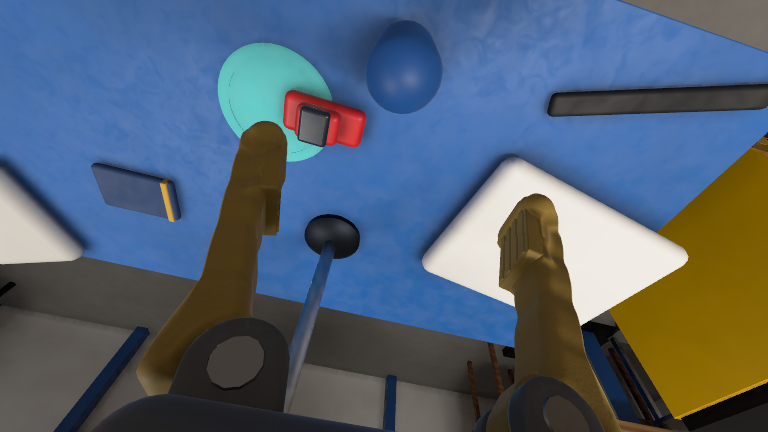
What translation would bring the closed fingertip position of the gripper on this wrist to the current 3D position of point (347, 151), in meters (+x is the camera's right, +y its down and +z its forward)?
(-0.073, -0.101, 0.397)

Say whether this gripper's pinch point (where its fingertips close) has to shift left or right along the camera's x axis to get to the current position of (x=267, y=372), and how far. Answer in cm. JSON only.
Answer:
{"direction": "left", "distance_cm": 2.8}

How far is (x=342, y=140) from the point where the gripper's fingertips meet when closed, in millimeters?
379

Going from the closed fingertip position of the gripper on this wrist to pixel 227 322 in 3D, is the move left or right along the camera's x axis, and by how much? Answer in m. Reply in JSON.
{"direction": "left", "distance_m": 0.038}

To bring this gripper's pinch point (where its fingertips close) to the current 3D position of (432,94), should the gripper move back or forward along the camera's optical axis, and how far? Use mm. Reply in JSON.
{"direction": "forward", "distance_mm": 203}

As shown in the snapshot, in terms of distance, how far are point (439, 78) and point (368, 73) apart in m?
0.08

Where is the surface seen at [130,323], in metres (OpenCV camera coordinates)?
(-2.082, 0.883, 2.464)

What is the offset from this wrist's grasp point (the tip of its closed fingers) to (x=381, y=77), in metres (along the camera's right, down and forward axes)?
(-0.011, -0.134, 0.186)

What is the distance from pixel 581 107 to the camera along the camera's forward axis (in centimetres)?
44.2

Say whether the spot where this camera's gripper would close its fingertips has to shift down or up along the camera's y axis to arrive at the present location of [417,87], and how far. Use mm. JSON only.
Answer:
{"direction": "up", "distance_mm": 123}

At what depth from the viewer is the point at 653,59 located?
41.5 cm

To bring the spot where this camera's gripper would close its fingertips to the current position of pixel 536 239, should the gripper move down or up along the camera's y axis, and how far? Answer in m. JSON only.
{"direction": "down", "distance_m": 0.022}

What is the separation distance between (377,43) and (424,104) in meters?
0.08

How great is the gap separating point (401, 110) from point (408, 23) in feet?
0.40

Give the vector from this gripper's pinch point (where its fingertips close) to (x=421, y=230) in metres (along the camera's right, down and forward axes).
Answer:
(0.071, 0.044, 0.496)

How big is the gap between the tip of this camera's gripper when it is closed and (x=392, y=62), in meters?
0.23

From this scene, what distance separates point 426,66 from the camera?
315 millimetres

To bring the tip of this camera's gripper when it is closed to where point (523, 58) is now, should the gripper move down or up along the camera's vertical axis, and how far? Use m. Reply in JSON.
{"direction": "up", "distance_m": 0.209}

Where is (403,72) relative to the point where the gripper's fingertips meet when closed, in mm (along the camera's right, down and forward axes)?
(12, -135, 175)

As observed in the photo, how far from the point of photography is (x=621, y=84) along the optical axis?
43.6 centimetres
